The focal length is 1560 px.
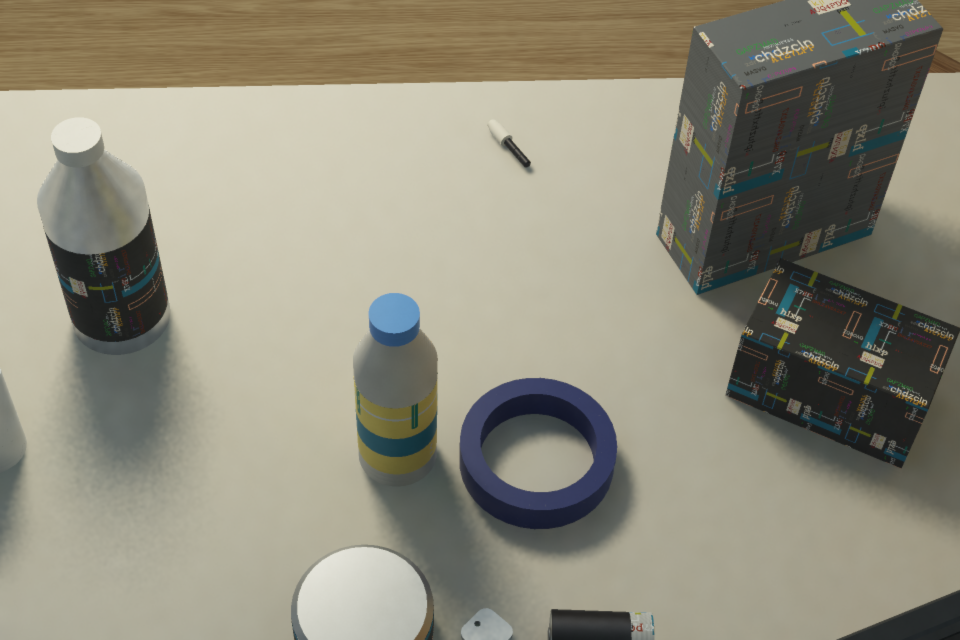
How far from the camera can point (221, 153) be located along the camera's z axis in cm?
119.1

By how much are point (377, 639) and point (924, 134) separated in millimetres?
615

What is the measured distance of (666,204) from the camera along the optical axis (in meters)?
1.12

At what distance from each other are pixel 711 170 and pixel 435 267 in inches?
8.57

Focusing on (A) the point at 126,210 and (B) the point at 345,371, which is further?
(B) the point at 345,371

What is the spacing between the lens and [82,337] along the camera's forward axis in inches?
42.11

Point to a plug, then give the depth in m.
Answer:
[507, 141], 1.196 m

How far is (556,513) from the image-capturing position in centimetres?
98.5

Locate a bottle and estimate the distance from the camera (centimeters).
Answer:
(102, 243), 98.1 centimeters

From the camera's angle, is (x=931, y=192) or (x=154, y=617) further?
(x=931, y=192)

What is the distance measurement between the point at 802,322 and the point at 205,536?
16.11 inches

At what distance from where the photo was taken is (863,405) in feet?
3.29

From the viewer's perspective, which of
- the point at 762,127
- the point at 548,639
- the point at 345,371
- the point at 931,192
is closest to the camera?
the point at 548,639

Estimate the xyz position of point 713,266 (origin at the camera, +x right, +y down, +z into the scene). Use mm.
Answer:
(165, -38, 1098)

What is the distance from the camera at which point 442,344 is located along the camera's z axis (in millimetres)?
1086

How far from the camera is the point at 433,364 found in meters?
0.94

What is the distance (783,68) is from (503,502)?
323mm

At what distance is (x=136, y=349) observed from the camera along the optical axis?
107.3cm

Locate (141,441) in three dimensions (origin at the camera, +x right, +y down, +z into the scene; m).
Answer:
(-0.224, 0.080, 1.030)
